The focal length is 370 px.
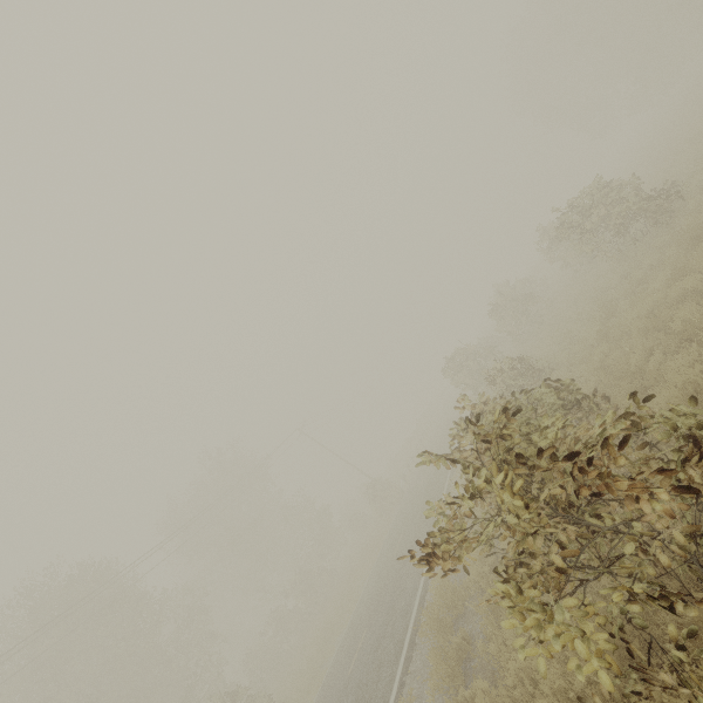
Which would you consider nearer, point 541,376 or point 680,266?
point 680,266

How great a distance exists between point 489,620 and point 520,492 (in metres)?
4.35

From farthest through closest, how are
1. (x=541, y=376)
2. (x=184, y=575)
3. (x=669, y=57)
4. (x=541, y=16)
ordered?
(x=184, y=575) > (x=541, y=16) > (x=669, y=57) > (x=541, y=376)

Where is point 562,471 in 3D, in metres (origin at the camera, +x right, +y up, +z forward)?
(2.16, -1.23, 3.84)

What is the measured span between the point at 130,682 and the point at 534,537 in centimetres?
2978

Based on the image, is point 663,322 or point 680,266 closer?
point 663,322

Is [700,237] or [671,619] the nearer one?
[671,619]

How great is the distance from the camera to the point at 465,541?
12.9 feet

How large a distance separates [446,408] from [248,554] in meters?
24.2

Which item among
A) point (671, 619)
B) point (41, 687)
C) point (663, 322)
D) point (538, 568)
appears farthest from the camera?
point (41, 687)

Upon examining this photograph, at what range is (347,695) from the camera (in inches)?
428

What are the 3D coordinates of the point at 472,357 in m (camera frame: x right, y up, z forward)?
(7.89, -0.43, 24.48)

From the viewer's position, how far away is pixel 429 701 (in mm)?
7341

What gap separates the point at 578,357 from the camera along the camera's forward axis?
12344 mm

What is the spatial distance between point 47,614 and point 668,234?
33733 millimetres

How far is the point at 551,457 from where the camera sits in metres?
3.41

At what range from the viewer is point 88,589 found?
931 inches

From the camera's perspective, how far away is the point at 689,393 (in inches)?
229
